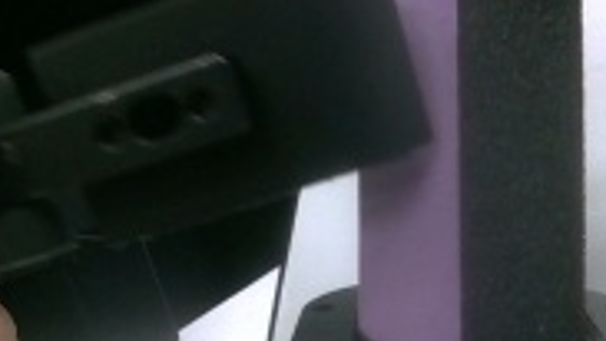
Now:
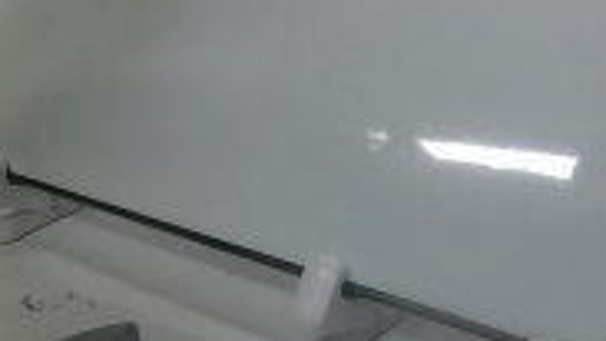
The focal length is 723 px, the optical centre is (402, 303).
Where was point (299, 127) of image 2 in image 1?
out of view
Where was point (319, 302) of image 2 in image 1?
out of view
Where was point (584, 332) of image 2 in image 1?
out of view
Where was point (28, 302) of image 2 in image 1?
out of view
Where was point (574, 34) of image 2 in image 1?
out of view
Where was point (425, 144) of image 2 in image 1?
out of view
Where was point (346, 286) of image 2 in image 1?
out of view
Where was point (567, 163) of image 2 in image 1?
out of view
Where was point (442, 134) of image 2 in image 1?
out of view
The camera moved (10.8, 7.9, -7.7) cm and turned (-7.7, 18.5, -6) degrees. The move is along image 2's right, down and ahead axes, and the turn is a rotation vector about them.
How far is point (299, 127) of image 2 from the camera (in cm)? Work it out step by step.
Same point in image 1: out of view, so can't triangulate
Estimated depth ≈ 21.7 cm
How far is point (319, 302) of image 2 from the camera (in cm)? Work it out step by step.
Same point in image 1: out of view, so can't triangulate
Estimated depth ≈ 20.1 cm
